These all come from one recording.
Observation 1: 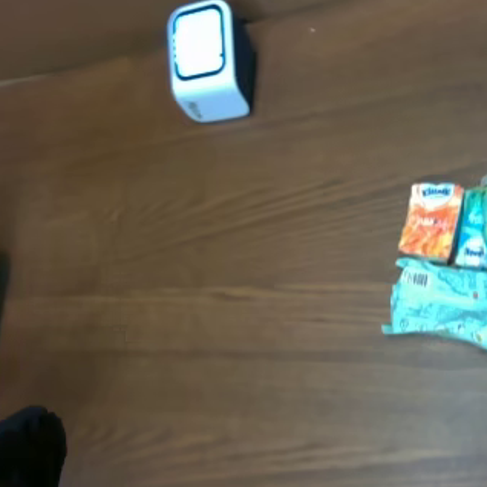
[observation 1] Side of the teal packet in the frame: right.
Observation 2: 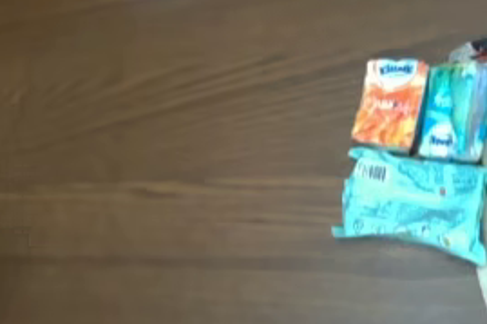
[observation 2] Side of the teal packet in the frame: right.
